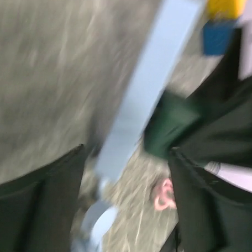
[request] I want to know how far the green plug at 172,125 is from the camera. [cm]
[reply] 17.2
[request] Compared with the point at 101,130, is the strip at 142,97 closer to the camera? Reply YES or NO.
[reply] YES
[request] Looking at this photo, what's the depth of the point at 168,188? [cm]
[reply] 37.6
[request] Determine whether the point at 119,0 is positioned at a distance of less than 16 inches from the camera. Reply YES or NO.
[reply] YES
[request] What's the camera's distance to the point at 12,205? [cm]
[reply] 6.3
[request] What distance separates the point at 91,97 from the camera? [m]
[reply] 0.217
